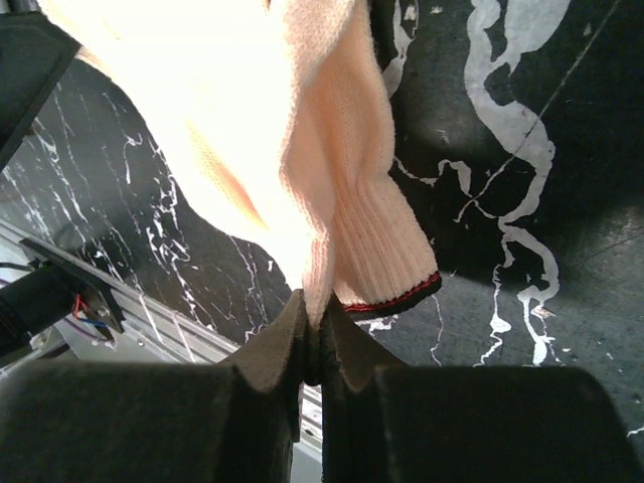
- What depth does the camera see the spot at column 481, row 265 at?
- 13.4 cm
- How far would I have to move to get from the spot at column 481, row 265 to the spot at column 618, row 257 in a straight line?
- 3.8 cm
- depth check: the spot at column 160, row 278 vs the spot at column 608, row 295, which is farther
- The spot at column 160, row 278
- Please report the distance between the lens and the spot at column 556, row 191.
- 10.8 cm
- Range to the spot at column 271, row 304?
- 22.9 cm
